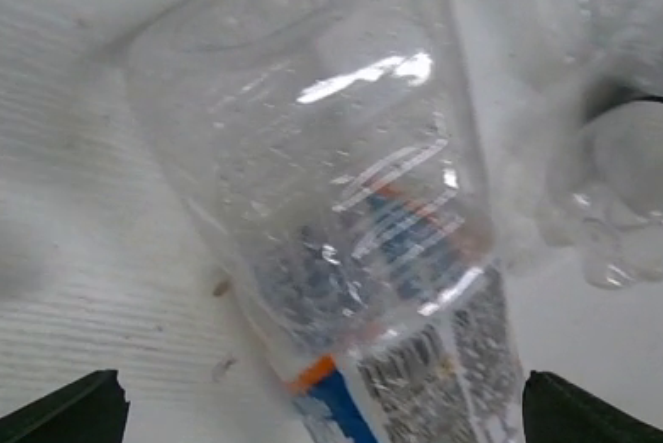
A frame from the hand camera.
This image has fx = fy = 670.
Centering the tool tip on the red-and-blue-labelled bottle @ <660, 175> calls for a sideways translation of 11.2 centimeters to the right.
The axial distance from the jaws to the red-and-blue-labelled bottle @ <660, 175> is 9.4 centimeters.
